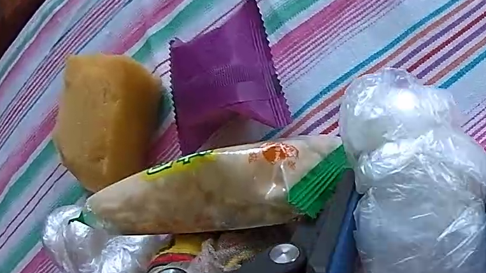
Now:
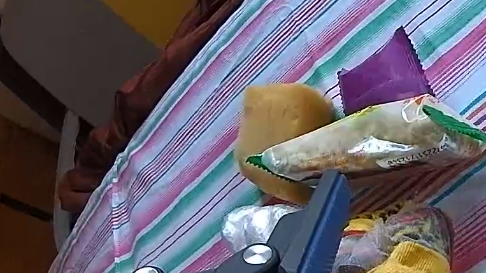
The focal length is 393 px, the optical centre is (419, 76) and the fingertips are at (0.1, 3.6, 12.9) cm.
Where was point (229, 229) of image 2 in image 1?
[50, 235]
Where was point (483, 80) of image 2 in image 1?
[337, 64]
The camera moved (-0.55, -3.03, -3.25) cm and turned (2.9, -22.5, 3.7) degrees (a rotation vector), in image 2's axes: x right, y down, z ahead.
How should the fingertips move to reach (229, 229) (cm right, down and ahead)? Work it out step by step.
Match in image 1: (50, 235)
Lens distortion: too large to triangulate
Depth by eye: about 19.8 cm
Right of the camera: about -11.1 cm
Down from the camera: about 9.0 cm
Offset = (right, down, depth) - fingertips = (-11.1, 9.0, 19.8) - (0.1, 3.6, 12.9) = (-11.2, 5.4, 6.9) cm
Would the fingertips close on that exact spot? no
